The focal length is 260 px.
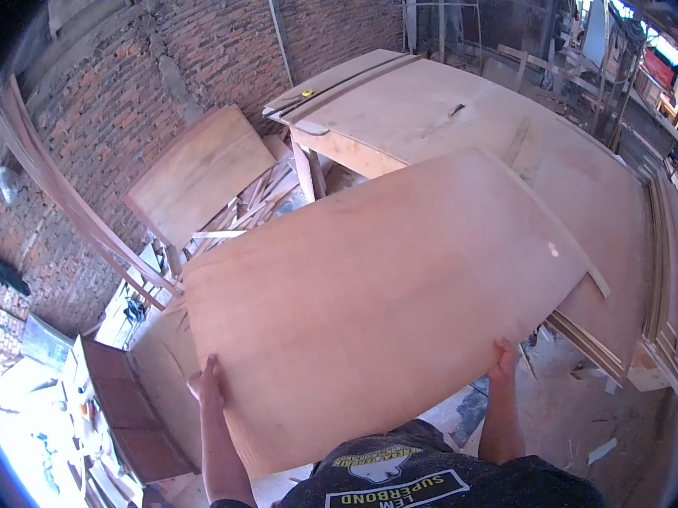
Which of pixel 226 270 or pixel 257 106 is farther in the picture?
pixel 257 106

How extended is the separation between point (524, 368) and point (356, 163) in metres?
1.527

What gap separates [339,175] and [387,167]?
103.8 centimetres

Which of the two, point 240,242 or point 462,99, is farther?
point 462,99

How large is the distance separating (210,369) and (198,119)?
2144 millimetres

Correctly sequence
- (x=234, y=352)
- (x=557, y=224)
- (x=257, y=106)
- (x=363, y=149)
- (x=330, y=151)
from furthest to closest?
1. (x=257, y=106)
2. (x=330, y=151)
3. (x=363, y=149)
4. (x=557, y=224)
5. (x=234, y=352)

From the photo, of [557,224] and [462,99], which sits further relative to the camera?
[462,99]

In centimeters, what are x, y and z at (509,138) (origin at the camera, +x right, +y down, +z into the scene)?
(81.7, -57.2, 98.0)

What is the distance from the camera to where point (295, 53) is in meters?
2.024

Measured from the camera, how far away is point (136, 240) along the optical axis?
1993 mm

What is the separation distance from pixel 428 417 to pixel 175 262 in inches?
85.33

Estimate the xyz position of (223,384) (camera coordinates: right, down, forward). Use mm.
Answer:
(-283, 311, 530)

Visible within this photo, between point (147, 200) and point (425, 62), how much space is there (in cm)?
251.5

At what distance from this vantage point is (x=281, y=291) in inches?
24.29

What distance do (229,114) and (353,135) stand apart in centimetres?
148.0

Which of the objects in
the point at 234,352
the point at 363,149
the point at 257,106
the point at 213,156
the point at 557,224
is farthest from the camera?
the point at 257,106

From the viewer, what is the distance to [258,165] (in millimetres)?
2141

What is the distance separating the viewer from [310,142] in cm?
141.8

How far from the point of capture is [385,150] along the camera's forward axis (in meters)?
1.041

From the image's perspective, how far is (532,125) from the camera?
103.2cm

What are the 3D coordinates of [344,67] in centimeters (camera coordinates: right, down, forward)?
(1.8, -134.7, 152.6)

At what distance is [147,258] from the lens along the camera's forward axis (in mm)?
1962

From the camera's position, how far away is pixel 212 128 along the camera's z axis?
188.7 centimetres
